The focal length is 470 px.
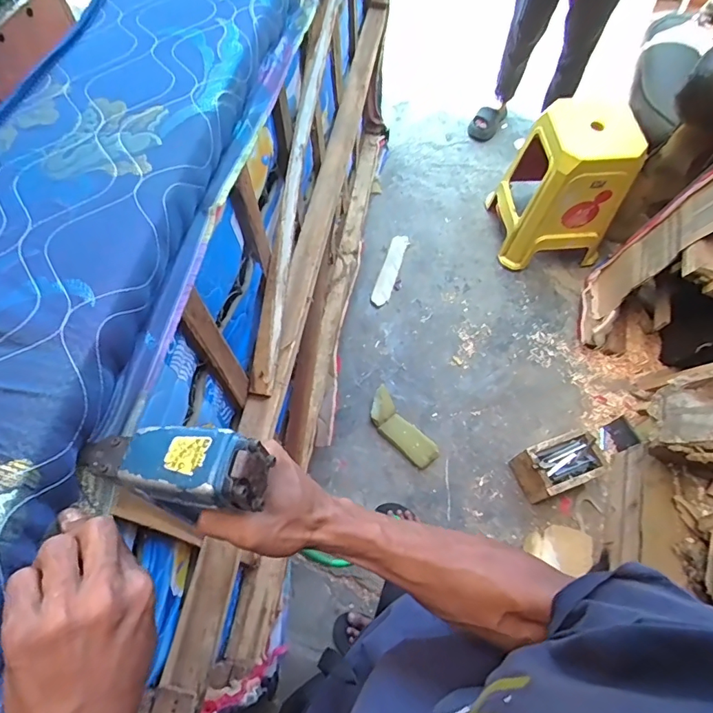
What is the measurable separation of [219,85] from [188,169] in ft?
0.397

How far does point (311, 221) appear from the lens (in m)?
1.130

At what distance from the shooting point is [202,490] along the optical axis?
29.2cm

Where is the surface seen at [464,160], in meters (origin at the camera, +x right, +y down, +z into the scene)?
(0.429, -0.778, 1.856)

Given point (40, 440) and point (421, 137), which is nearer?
point (40, 440)

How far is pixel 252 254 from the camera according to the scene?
2.721 feet

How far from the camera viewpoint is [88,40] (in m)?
0.551

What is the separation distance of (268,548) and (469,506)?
1161 millimetres

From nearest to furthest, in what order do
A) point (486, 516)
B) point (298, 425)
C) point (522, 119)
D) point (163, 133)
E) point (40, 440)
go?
point (40, 440) < point (163, 133) < point (298, 425) < point (486, 516) < point (522, 119)

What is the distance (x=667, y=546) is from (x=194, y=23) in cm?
135.2

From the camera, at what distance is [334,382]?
1.345 meters

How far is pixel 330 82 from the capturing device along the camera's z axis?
119.9 centimetres

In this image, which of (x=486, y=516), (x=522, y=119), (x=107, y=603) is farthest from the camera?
(x=522, y=119)

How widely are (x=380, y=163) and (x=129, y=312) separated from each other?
5.450 feet

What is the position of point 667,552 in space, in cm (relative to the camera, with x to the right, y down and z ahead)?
(72.1, 45.3, 108.6)

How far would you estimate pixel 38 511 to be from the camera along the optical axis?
308 mm

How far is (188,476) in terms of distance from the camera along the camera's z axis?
11.69 inches

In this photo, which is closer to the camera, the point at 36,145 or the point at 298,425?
the point at 36,145

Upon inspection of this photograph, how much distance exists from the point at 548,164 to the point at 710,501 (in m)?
0.996

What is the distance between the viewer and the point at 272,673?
105.2 centimetres

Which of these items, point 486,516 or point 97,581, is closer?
point 97,581

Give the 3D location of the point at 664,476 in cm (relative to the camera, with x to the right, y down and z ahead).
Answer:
(79.3, 30.9, 120.6)

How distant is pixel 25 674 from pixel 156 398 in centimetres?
36.7
